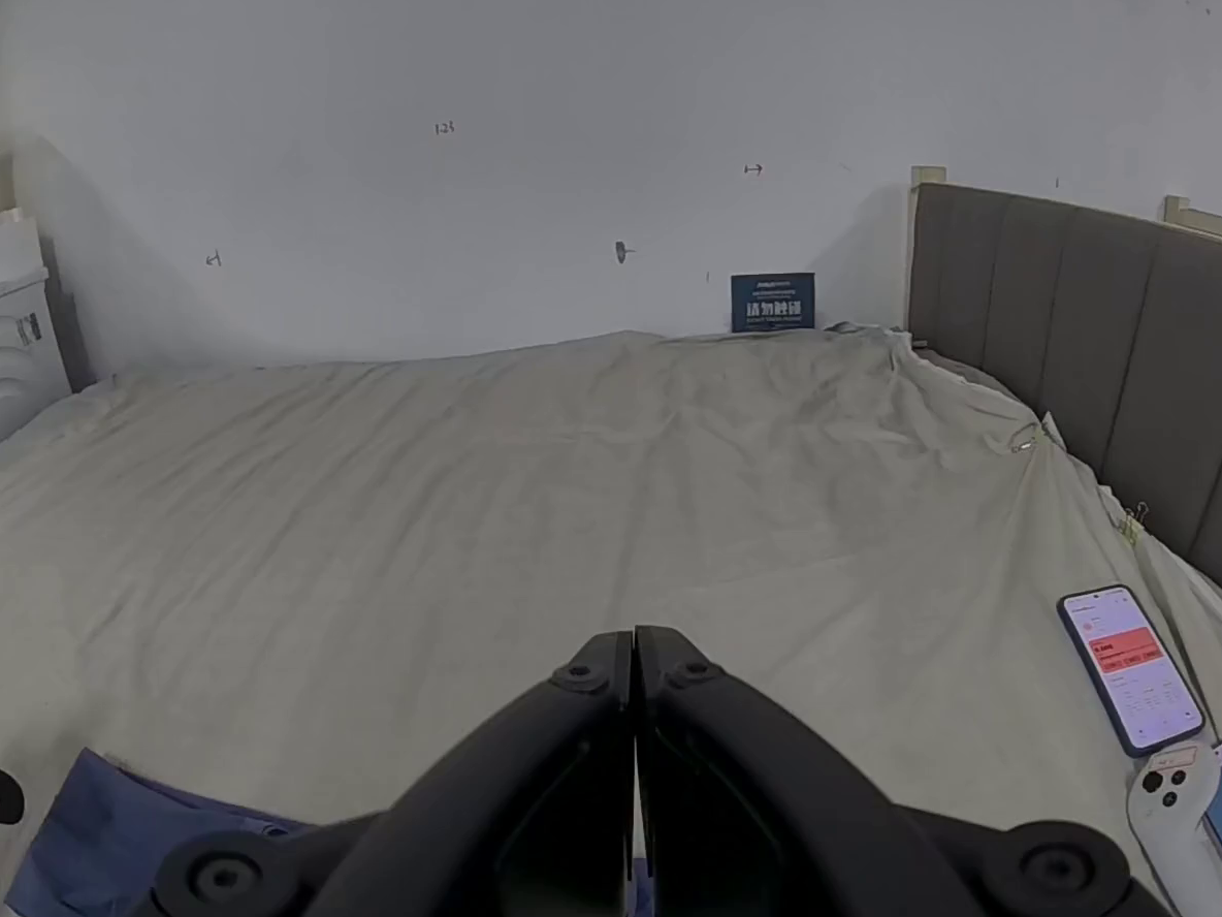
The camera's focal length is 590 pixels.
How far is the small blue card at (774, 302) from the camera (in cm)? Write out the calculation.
Actual size ~ 17.5 cm
Edge pixels: (731, 303), (813, 302)
Apparent size = sqrt((813 - 731)**2 + (303 - 302)**2) = 82 px
Distance from the camera = focal length * actual size / apparent size = 590 * 17.5 / 82 = 125.9 cm
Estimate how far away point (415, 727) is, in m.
0.36
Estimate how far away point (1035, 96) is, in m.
1.02
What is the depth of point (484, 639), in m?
0.44
